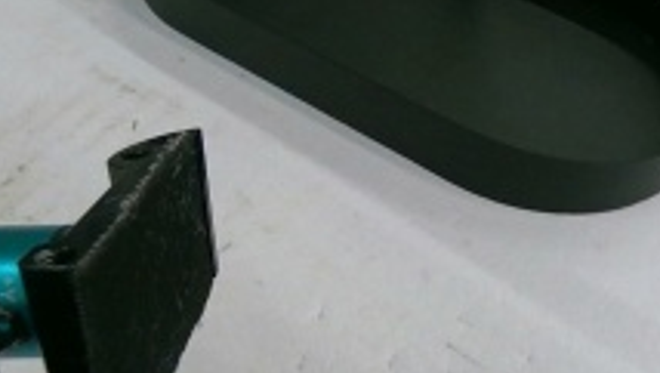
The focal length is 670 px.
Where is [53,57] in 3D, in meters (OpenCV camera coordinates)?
(-0.118, -0.056, 0.303)

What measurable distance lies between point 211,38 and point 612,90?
18.2 centimetres

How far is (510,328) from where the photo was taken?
0.710 ft

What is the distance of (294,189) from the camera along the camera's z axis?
255 millimetres

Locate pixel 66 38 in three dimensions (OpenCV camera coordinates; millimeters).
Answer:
(-116, -66, 312)

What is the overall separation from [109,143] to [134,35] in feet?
0.226

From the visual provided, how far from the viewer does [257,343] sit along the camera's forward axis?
21.3cm

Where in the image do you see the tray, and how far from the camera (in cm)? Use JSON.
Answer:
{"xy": [420, 23], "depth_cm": 32.7}

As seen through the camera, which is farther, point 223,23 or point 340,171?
point 223,23

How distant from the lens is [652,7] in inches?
12.24

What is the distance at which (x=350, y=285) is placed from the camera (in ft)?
0.746

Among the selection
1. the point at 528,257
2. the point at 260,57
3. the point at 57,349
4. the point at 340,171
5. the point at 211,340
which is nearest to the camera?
the point at 57,349

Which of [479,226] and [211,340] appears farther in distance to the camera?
[479,226]

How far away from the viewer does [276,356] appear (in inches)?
8.25

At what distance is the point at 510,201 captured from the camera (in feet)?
0.821

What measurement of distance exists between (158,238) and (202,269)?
0.020 m

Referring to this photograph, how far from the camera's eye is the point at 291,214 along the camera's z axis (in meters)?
0.247

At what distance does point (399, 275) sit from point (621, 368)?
79 millimetres
